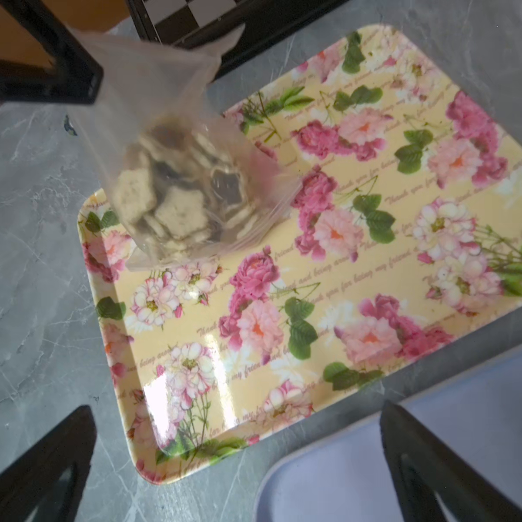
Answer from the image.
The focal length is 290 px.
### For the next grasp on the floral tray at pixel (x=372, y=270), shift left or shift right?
The answer is right.

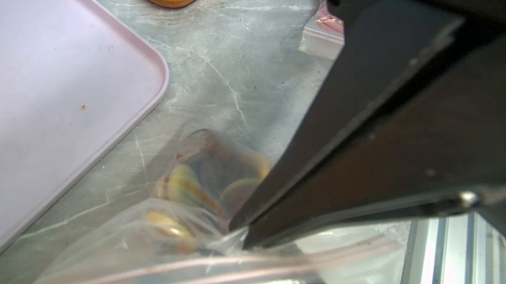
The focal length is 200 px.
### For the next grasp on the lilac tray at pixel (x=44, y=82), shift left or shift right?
The answer is left.

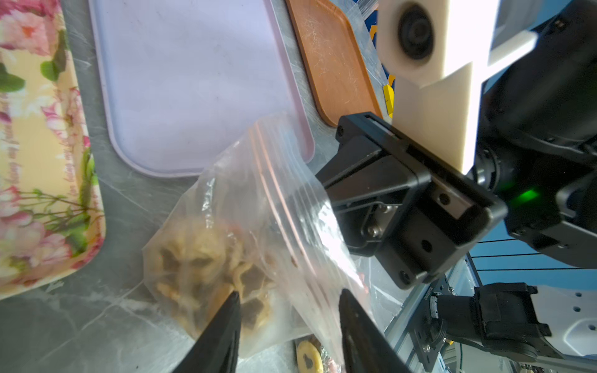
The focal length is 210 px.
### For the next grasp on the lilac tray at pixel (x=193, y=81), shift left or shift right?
The answer is left.

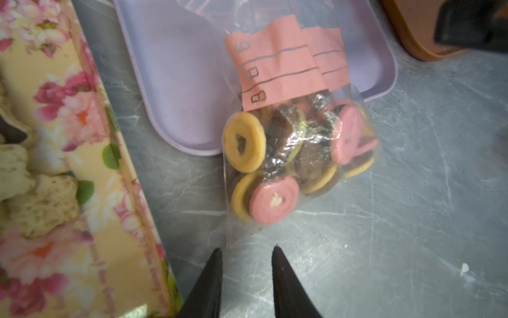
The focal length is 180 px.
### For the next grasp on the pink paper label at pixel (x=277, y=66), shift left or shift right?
The answer is right.

